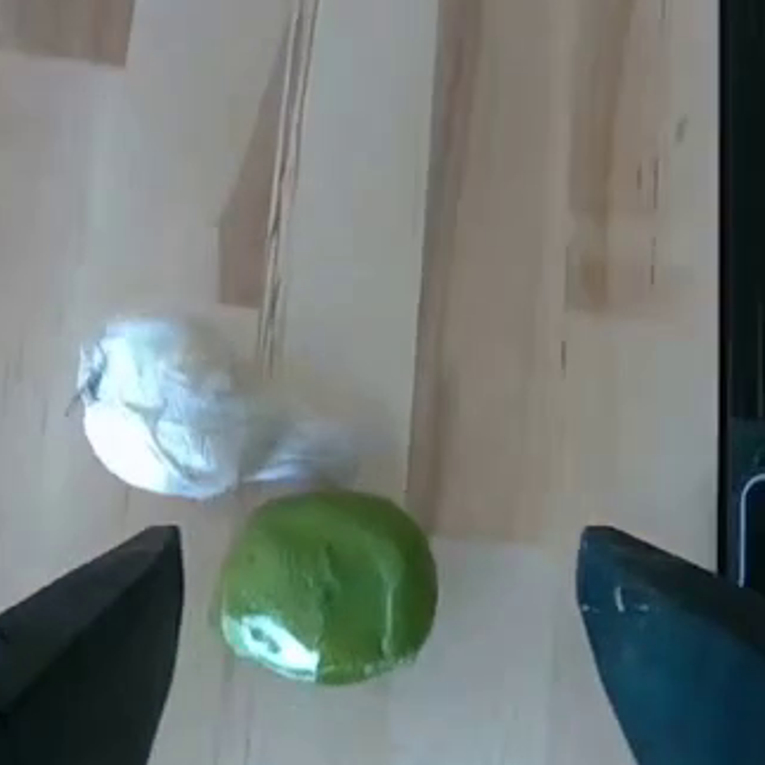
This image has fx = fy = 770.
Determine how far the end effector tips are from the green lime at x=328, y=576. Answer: approximately 52 millimeters
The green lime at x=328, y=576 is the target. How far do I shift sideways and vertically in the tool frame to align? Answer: 9 millimeters left; 27 millimeters down
